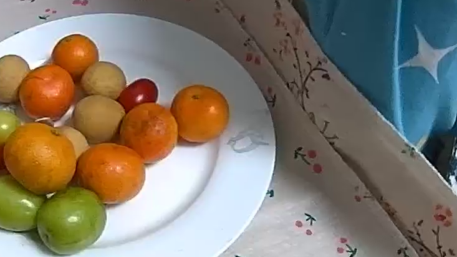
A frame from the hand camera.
Q: The white plate at (201, 196) is bigger than the green fruit at (73, 215) in real life: false or true?
A: true
Q: Is it wrong to say the green fruit at (73, 215) isn't to the right of the red cherry tomato at (142, 92)?
A: no
Q: If the robot grabbed the red cherry tomato at (142, 92) when it meant to grab the green fruit at (73, 215), did it err to the right or left?
A: right
Q: A slot cut to match the width of the white plate at (201, 196) is used for the green fruit at (73, 215). Is the slot too wide or too narrow for it?
A: too wide
